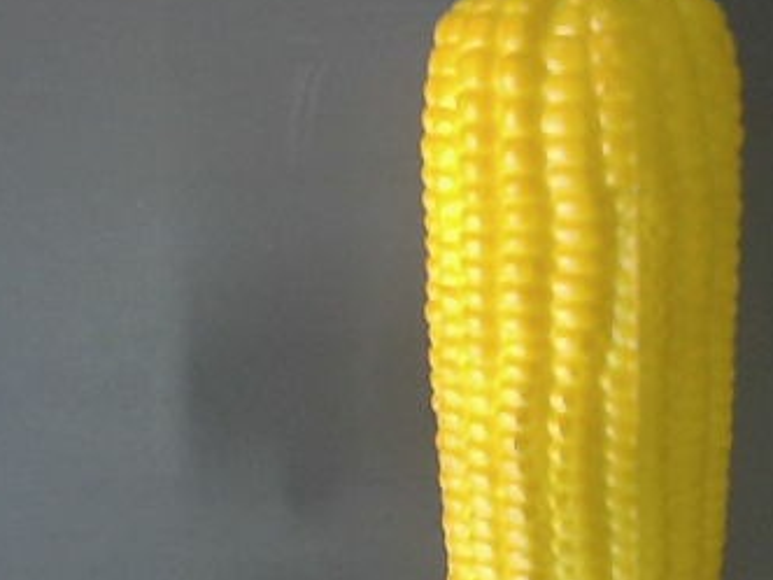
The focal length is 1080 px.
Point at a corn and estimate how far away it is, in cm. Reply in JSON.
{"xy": [580, 124], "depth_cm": 16.2}
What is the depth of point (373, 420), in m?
0.207
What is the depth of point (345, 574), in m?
0.211
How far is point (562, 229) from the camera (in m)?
0.163
